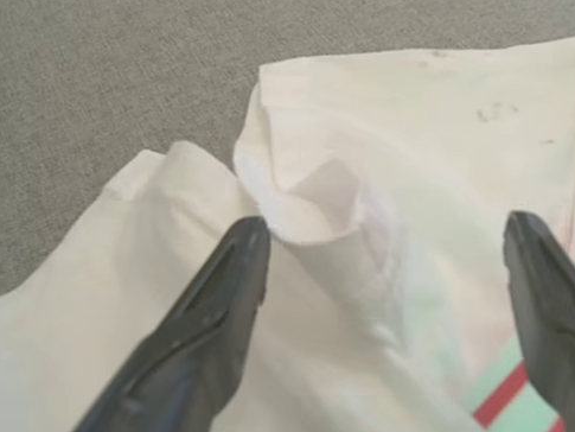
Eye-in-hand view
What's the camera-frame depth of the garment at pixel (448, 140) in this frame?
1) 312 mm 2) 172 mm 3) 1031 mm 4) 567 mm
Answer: 2)
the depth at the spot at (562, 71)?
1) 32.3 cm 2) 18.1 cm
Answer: 2)
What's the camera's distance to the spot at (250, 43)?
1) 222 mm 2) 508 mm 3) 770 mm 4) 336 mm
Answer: 1)
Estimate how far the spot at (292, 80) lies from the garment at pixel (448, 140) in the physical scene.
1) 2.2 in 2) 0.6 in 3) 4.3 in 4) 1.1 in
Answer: 1)
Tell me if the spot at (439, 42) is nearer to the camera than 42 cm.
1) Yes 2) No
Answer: 1)
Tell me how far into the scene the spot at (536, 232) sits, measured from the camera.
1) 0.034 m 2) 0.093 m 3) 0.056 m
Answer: 2)
